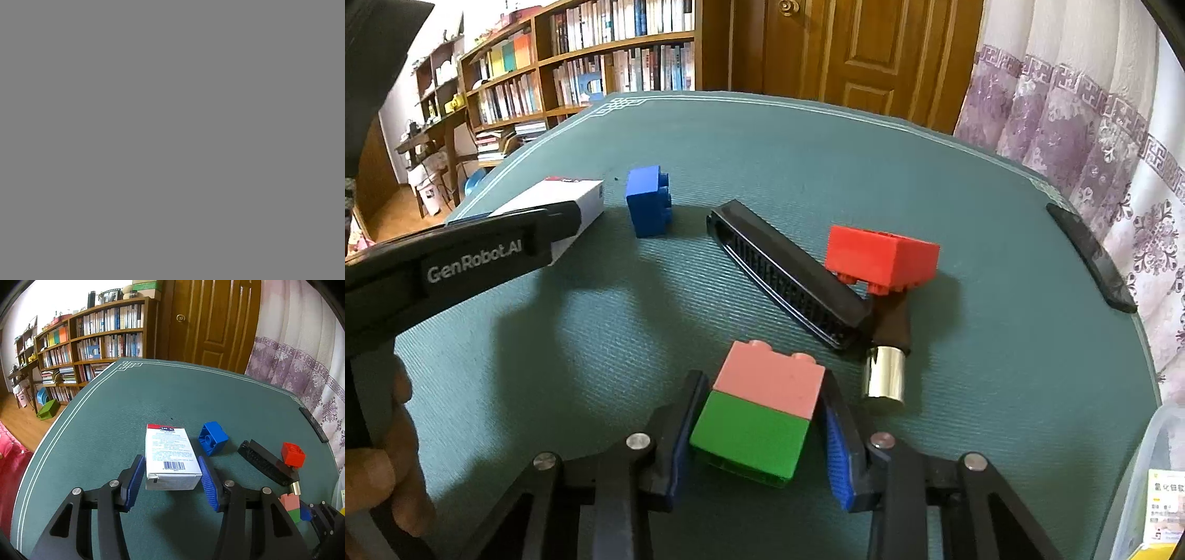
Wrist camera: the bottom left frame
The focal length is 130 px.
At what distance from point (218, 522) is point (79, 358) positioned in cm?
153.5

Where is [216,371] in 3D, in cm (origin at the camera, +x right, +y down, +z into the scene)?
(14.9, -16.7, 38.7)

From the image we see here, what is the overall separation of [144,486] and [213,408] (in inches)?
7.34

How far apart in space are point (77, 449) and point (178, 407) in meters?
0.18

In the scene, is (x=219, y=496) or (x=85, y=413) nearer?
(x=219, y=496)

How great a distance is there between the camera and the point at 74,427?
18.4 centimetres

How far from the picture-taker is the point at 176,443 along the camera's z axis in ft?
0.42

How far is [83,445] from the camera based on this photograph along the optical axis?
0.532 feet

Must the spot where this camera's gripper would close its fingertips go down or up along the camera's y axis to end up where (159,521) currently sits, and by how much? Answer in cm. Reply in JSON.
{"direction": "down", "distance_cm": 6.3}

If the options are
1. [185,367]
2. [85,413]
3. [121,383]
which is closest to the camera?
[85,413]

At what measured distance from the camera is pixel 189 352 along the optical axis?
1.04 metres

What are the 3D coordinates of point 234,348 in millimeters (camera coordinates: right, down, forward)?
(562, -669, 941)

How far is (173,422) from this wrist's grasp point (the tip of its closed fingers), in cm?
8.7

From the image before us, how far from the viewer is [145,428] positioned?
196mm

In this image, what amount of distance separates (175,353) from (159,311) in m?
0.42

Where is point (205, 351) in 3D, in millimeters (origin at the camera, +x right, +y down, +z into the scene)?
(309, -640, 1008)

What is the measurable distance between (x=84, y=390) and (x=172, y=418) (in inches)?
8.84

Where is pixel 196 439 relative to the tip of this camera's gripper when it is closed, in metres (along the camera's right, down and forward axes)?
(0.037, -0.012, 0.055)

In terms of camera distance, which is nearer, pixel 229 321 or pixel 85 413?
pixel 85 413

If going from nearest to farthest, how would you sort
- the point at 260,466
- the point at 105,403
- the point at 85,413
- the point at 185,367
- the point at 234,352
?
1. the point at 260,466
2. the point at 85,413
3. the point at 105,403
4. the point at 185,367
5. the point at 234,352

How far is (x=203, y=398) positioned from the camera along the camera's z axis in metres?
0.27

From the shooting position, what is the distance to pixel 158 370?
0.35 metres

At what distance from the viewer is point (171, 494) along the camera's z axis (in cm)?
12.8

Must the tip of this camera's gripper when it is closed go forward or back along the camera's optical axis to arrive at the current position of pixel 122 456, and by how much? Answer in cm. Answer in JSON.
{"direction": "forward", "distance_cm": 2.7}

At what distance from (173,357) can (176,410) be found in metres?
1.04

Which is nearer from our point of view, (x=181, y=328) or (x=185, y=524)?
(x=185, y=524)

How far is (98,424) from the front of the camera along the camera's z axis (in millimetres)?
194
